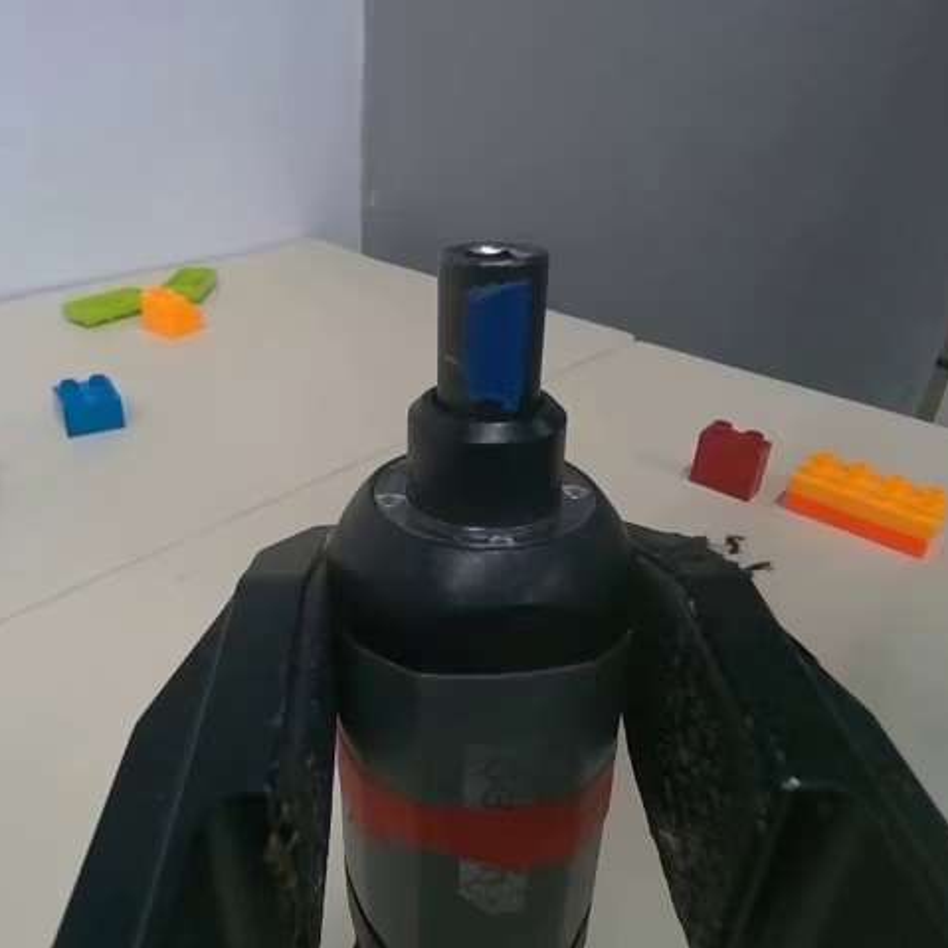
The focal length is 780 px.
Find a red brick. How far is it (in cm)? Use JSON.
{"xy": [733, 456], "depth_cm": 37.6}
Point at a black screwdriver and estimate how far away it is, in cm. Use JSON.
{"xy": [481, 594], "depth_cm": 7.2}
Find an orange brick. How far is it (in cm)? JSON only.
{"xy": [865, 497], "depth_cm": 34.6}
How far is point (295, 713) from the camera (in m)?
0.063
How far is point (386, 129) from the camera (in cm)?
76.9
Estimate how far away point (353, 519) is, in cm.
8.2
